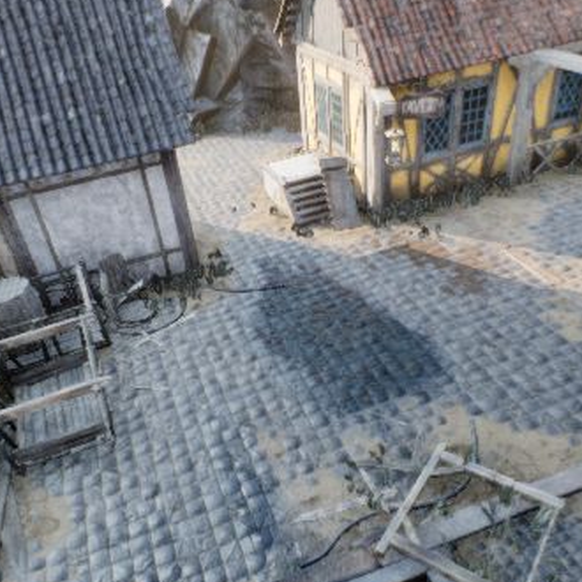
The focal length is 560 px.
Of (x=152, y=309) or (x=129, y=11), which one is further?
(x=152, y=309)

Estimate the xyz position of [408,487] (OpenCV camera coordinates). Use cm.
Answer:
(143, 245, 694)

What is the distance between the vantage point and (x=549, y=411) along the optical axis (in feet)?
25.7

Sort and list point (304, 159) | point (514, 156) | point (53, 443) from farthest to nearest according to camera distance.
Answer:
point (304, 159) → point (514, 156) → point (53, 443)

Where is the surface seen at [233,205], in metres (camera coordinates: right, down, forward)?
(-1.48, -2.10, 14.28)

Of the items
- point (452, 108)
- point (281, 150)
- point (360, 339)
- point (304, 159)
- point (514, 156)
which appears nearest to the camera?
point (360, 339)

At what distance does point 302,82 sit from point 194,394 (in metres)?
9.35

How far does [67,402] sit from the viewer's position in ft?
28.1

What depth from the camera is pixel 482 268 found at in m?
10.9

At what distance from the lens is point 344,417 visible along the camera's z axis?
803 centimetres

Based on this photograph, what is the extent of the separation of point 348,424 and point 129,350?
415cm

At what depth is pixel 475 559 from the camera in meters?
6.16

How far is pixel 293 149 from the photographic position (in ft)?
56.1

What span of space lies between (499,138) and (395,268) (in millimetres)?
4447

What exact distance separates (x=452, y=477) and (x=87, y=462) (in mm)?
4934

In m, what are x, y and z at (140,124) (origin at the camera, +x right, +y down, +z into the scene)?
(-2.48, -2.68, 9.22)

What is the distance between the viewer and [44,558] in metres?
6.49

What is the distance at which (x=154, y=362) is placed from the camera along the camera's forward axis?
9.41 meters

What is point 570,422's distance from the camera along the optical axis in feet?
25.1

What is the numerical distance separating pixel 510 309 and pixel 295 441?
4.53 metres

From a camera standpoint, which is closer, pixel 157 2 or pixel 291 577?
pixel 291 577

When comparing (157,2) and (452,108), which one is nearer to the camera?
(157,2)

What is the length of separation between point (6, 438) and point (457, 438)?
20.4ft
